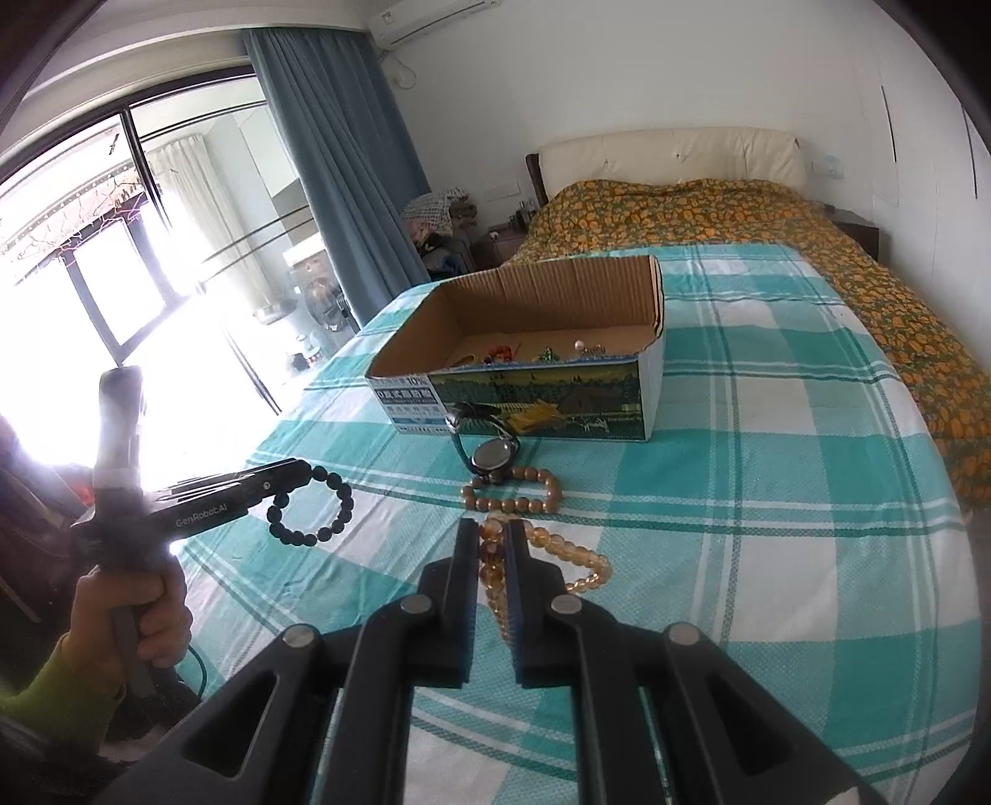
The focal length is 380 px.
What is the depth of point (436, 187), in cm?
240.8
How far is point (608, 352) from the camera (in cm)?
41.1
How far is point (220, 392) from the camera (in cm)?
263.1
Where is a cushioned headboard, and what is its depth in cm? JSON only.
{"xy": [655, 155], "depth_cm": 159.9}
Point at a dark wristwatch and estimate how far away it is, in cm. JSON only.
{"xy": [493, 457], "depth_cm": 33.9}
